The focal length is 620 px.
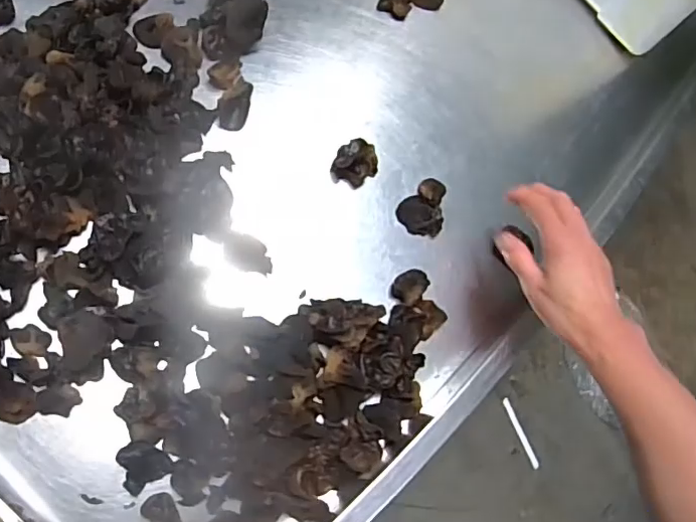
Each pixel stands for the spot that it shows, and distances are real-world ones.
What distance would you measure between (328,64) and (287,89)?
62mm

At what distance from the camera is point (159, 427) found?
45.9cm

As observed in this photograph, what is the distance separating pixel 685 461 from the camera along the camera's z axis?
0.369 metres

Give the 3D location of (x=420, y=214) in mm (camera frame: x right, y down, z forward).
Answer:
(69, -45, 588)

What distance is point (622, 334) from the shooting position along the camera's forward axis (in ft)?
1.465

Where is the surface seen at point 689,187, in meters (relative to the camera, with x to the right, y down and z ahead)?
(1.441, -0.339, 2.311)

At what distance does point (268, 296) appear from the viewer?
0.514 meters

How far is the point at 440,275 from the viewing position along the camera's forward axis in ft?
1.905

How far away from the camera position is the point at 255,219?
1.761 ft

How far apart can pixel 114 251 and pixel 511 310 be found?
384 mm

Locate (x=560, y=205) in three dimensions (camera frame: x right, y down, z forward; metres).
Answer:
(0.182, -0.049, 0.507)

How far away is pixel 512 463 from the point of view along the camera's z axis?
5.007 feet

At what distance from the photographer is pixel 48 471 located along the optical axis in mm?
435

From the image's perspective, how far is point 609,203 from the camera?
64.9 cm
